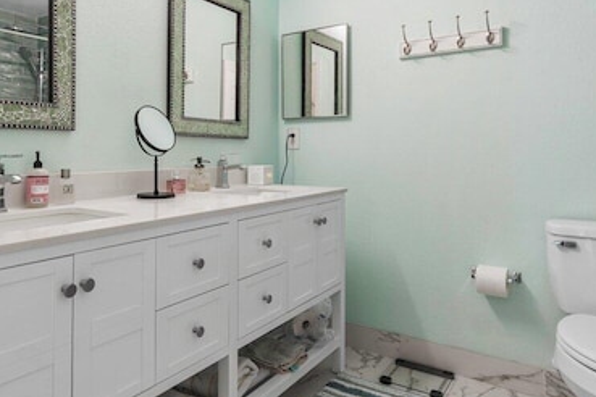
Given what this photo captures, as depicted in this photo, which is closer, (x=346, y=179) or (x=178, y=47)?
(x=178, y=47)

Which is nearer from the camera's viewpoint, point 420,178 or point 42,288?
point 42,288

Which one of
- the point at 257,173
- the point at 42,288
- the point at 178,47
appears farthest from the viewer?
the point at 257,173

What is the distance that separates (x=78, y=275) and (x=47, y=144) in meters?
0.70

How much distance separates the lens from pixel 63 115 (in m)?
1.51

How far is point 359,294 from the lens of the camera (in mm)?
2640

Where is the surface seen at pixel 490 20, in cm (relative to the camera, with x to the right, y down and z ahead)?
(84, -80, 222)

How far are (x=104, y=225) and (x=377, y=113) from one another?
1.74m

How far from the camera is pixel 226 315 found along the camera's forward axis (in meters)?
1.52

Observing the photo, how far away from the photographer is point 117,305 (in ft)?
3.66

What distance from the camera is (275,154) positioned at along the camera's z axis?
2.82 metres

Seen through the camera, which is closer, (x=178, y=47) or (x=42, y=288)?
(x=42, y=288)

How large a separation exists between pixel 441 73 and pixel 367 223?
0.83 m

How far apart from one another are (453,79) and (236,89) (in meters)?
1.04

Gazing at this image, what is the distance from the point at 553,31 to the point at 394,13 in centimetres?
69

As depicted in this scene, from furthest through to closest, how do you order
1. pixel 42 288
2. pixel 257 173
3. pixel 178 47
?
pixel 257 173, pixel 178 47, pixel 42 288

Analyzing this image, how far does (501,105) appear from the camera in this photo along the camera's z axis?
223 centimetres

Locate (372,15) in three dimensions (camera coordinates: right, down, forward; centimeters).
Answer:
(37, -96, 248)

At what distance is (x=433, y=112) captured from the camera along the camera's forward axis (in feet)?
7.80

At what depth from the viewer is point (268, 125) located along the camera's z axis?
2.75 metres

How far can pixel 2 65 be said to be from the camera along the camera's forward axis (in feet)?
4.37

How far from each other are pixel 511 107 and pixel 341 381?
144 centimetres

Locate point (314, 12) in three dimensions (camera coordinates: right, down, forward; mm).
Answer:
(81, -1055, 2646)
